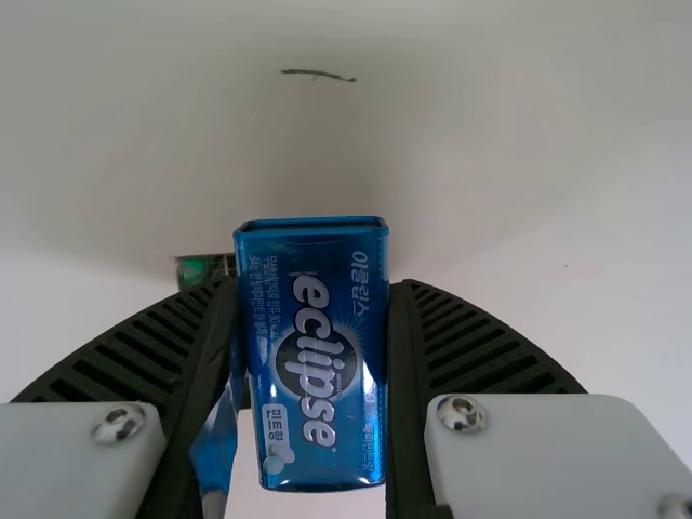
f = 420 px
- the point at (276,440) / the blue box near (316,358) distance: 3 centimeters
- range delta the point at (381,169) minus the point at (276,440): 2 centimeters
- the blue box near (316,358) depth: 11 centimeters
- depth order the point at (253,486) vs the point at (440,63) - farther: The point at (253,486)
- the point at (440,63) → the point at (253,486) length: 17 centimeters
